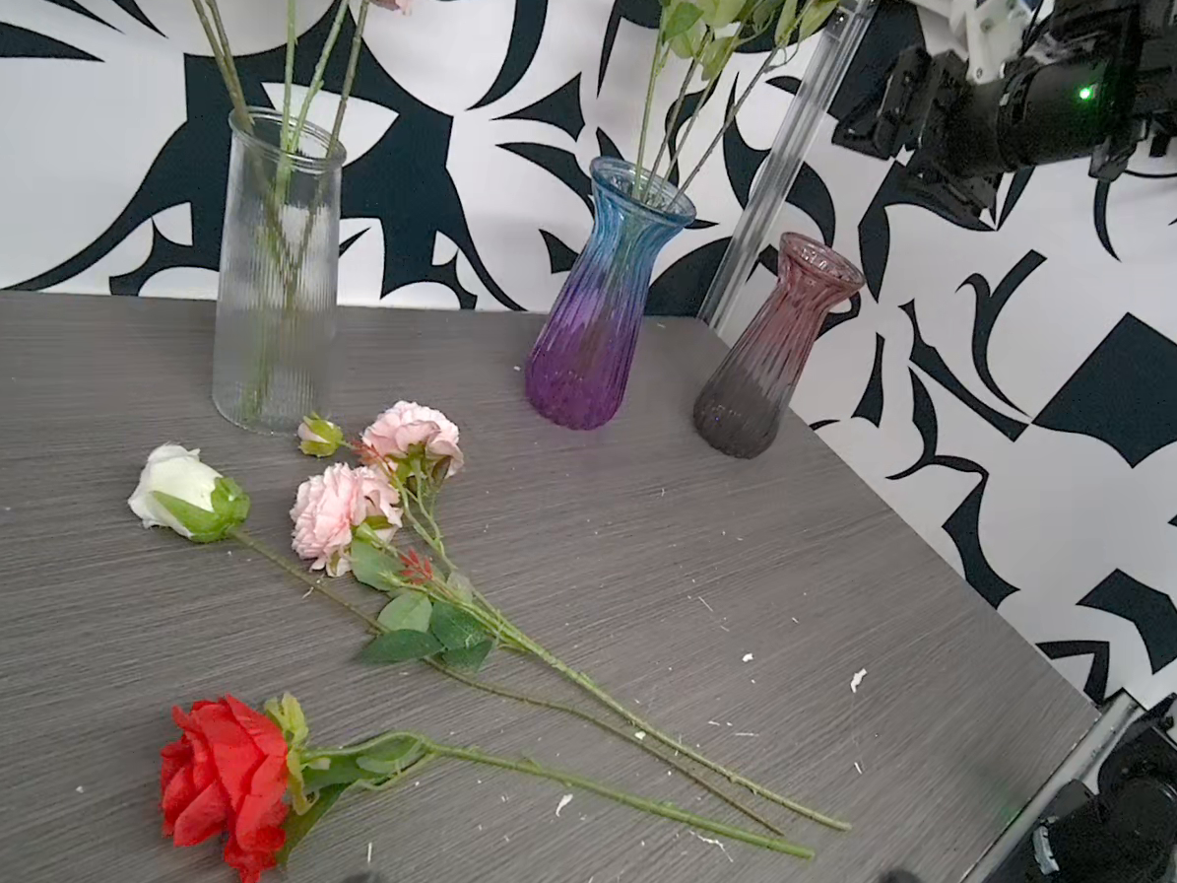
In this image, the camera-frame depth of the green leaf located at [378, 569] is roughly 45.4 cm.
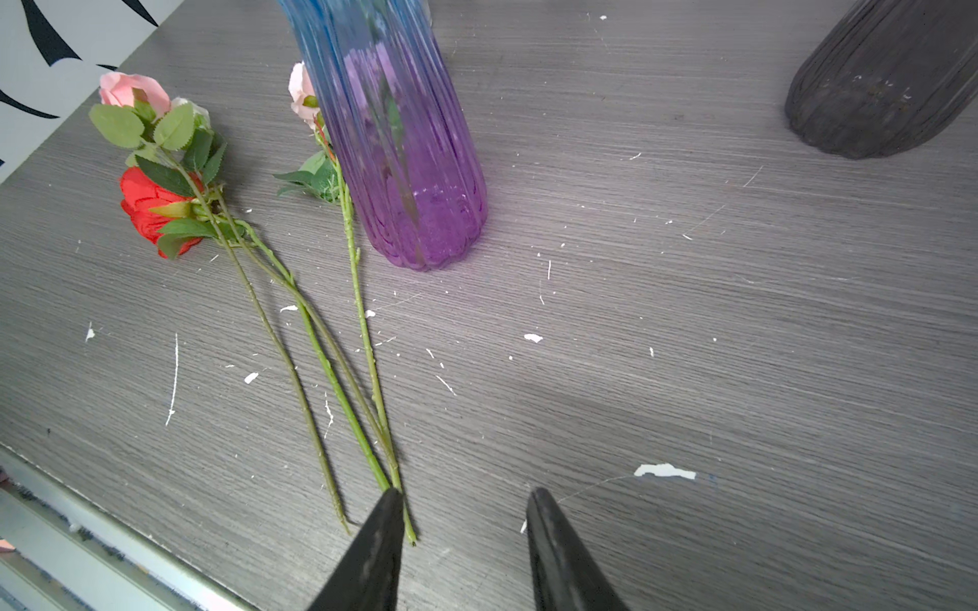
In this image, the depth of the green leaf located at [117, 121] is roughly 33.8 cm.
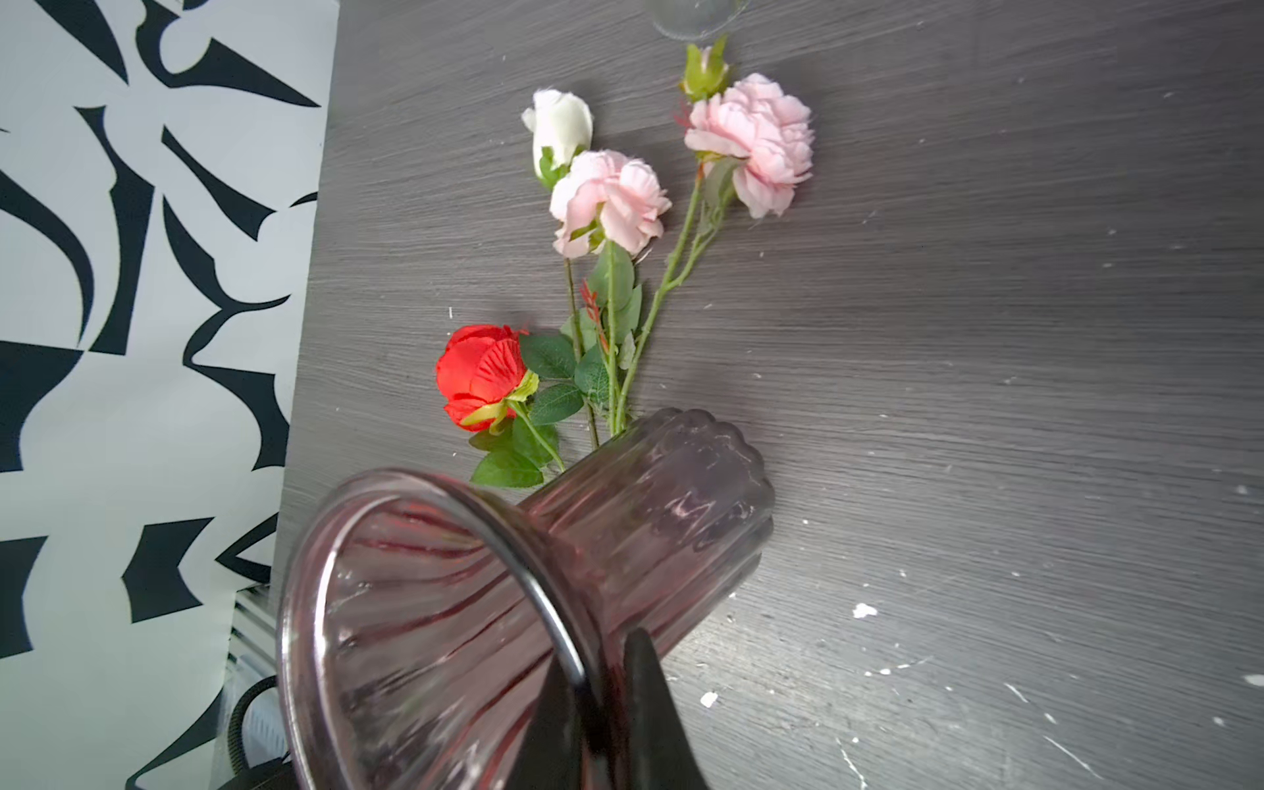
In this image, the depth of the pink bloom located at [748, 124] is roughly 22.5 cm.
